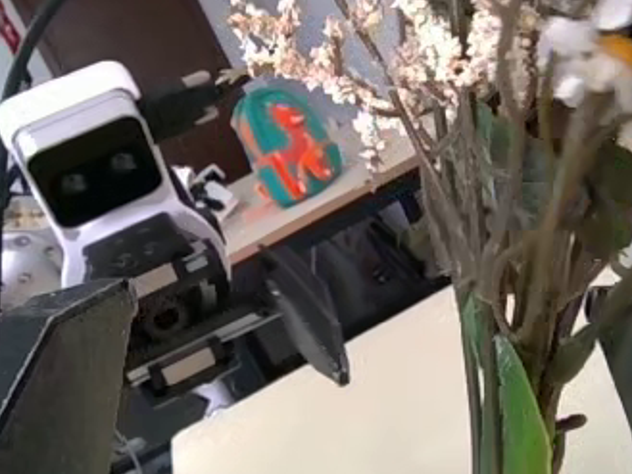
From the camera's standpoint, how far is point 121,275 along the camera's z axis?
0.254 meters

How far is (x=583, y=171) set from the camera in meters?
0.105

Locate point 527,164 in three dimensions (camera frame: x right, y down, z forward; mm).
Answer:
(31, -11, 112)

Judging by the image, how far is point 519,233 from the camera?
0.401 feet

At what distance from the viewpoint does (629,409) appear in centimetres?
9.8

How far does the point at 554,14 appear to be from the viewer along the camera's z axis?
0.318ft

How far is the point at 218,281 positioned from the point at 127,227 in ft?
0.126

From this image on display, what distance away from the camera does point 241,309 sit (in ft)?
0.913

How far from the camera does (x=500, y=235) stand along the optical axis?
0.408ft

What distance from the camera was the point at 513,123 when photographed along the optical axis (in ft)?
0.357

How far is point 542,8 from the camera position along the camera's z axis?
0.097m

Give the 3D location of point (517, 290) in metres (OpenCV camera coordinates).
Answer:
(0.034, 0.009, 0.127)

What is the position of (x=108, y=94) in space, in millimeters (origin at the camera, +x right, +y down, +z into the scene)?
(-68, -47, 251)
